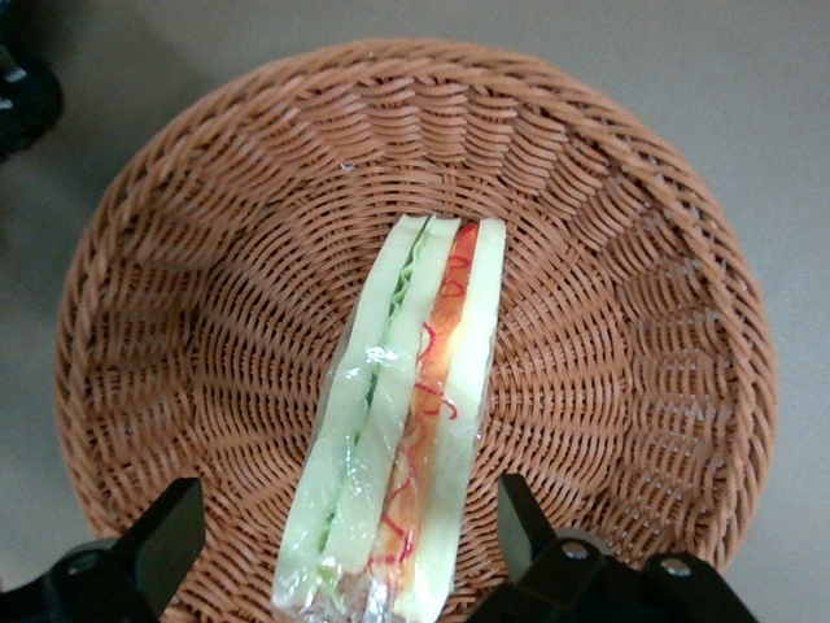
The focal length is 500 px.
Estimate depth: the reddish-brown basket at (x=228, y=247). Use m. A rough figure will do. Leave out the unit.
0.25
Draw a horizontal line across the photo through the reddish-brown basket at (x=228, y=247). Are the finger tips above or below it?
below
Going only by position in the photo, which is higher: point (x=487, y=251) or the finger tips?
point (x=487, y=251)
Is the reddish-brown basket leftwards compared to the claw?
yes
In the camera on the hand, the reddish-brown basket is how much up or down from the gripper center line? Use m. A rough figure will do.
up 0.07
